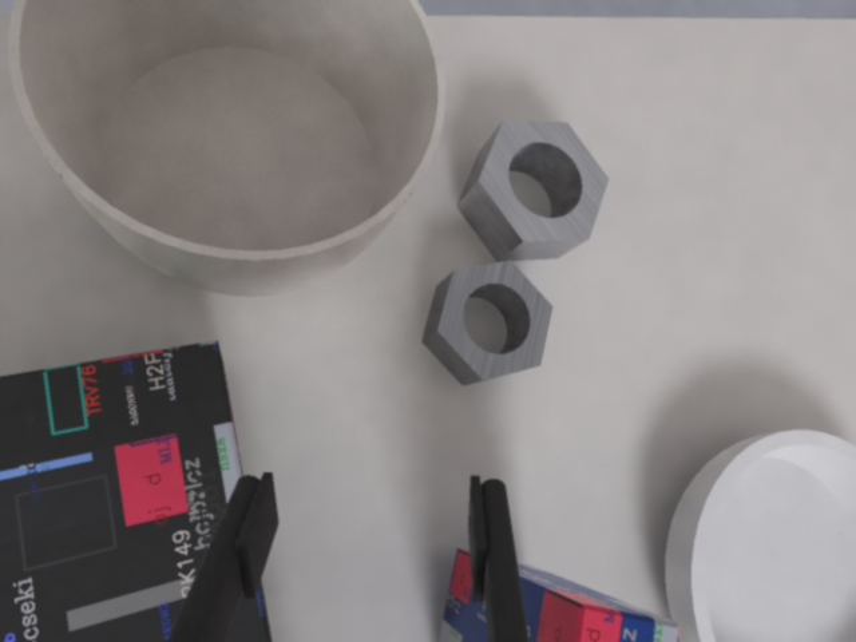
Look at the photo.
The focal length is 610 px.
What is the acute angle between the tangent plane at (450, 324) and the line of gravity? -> 90 deg
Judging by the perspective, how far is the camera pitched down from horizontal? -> 70 deg
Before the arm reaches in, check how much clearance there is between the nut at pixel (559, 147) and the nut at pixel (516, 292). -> 0.5 centimeters
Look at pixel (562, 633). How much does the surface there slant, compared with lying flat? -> 90 deg
